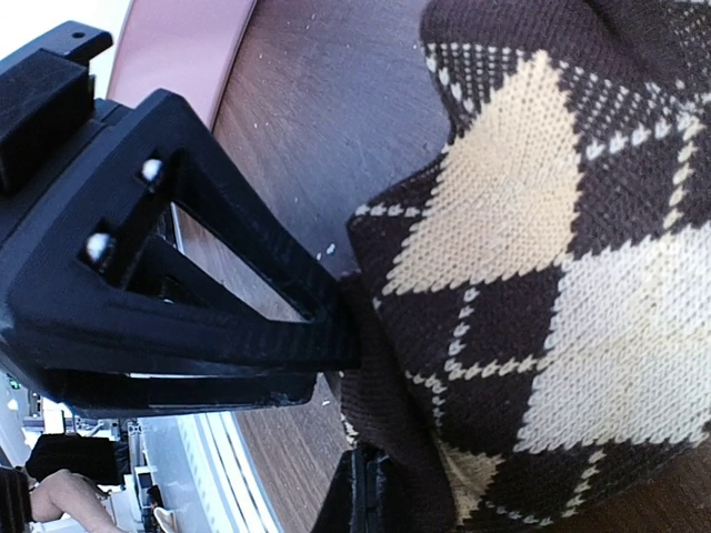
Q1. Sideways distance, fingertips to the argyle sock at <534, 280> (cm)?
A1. The horizontal offset in the image from the tool tip to the argyle sock at <534, 280> is 2.9 cm right.

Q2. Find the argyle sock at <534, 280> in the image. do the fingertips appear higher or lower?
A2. In the image, the fingertips appear lower than the argyle sock at <534, 280>.

